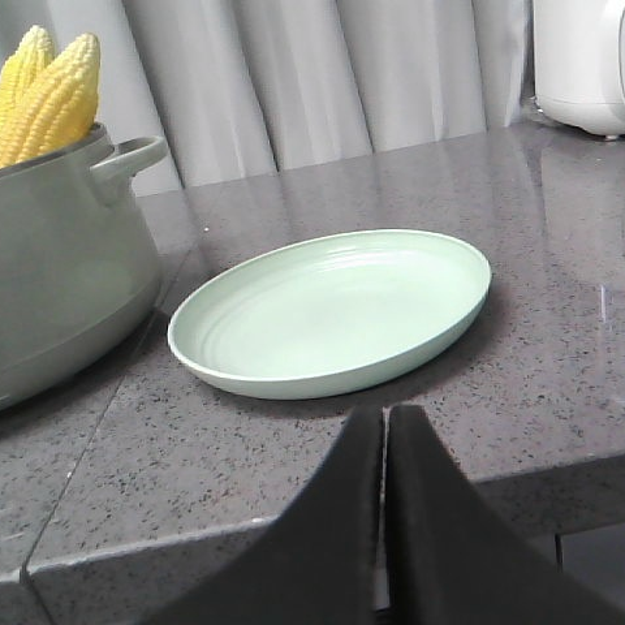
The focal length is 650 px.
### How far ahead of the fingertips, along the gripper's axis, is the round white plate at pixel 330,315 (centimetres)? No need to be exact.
29 centimetres

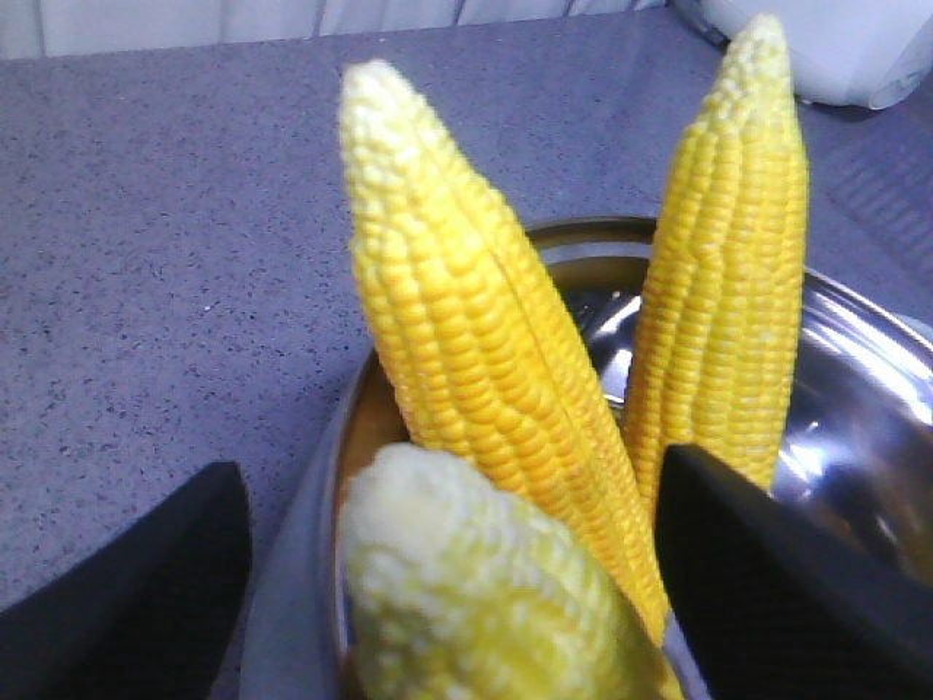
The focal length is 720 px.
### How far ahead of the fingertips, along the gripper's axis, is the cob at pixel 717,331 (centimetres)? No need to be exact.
10 centimetres

